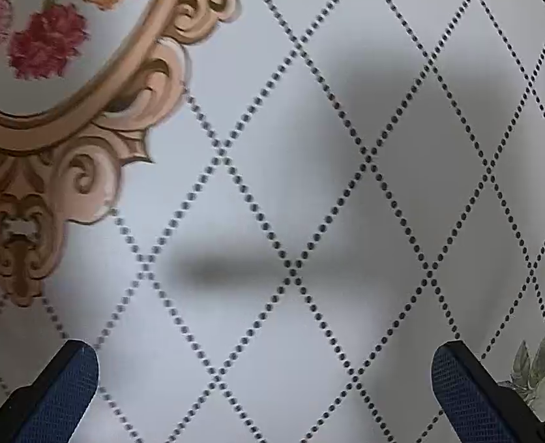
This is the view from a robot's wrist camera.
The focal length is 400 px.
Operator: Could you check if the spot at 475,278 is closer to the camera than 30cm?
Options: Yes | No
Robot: Yes
